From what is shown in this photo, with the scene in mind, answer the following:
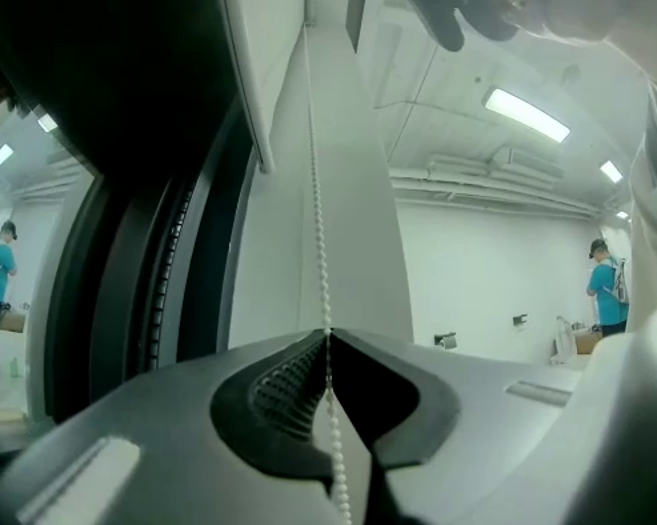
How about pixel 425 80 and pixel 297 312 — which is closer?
pixel 297 312

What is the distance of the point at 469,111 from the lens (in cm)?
130.1

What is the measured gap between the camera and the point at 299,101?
0.363 meters

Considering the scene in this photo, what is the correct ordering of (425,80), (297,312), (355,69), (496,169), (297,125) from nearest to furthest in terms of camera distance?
(297,312) < (297,125) < (355,69) < (425,80) < (496,169)

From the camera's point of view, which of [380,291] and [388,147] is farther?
[388,147]

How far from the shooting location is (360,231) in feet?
0.917

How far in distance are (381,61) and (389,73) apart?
0.121 metres

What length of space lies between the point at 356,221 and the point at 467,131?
2.232 m

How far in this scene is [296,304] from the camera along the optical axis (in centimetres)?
24.8

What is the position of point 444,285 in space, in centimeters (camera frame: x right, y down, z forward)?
(127.7, 28.4, 206.0)

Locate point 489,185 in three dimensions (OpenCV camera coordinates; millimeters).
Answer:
(1927, -855, 1890)

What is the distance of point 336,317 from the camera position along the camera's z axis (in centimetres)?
24.6

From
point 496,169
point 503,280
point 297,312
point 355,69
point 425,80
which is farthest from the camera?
point 503,280

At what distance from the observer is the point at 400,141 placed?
175.1 cm

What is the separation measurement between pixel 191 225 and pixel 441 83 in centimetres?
195.5

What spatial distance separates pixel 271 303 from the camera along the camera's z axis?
0.806ft

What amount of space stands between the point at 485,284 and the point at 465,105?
1992 mm

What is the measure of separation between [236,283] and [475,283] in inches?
103.22

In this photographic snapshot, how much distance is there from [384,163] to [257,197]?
0.223 meters

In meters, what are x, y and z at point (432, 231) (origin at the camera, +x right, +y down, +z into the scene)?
(1.243, -0.352, 2.217)

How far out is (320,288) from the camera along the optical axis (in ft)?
0.831

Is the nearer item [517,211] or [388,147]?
[388,147]

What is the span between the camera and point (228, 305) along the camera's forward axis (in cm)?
22.6
